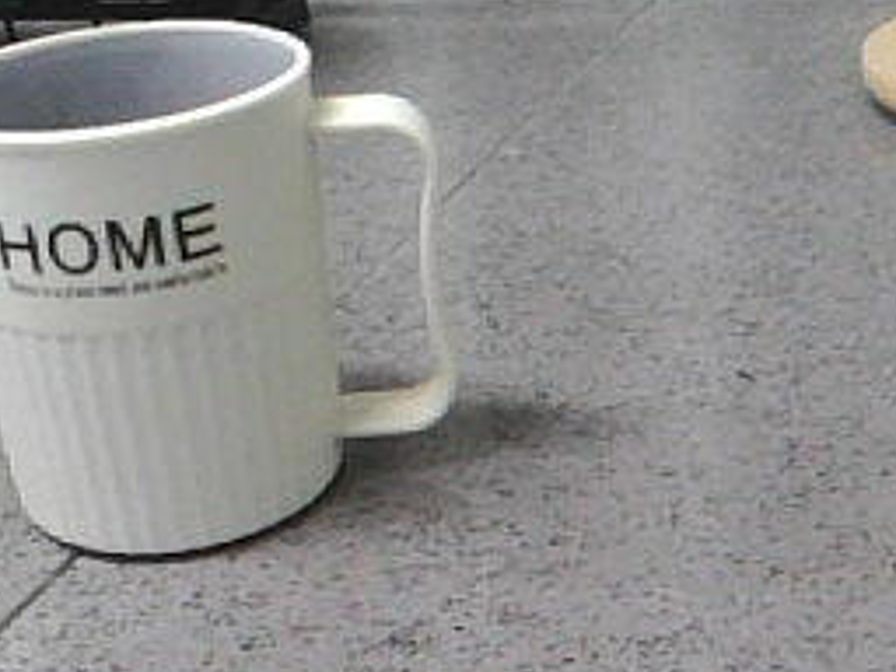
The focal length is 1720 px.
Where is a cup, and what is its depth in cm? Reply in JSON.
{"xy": [120, 166], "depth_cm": 32.4}
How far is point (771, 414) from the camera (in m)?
0.406
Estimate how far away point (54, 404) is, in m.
0.355
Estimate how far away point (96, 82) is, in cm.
37.7
